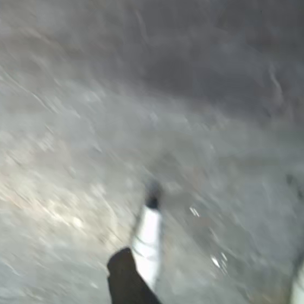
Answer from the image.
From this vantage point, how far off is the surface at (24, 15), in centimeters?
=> Roughly 15.4 cm from the viewpoint.
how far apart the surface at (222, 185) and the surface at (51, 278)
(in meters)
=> My estimate is 0.093 m.
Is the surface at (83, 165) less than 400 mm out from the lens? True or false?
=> True.
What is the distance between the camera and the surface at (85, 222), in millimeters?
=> I'd say 184 mm.
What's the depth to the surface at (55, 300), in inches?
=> Depth: 7.7 in.
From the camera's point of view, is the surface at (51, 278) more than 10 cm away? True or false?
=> True.
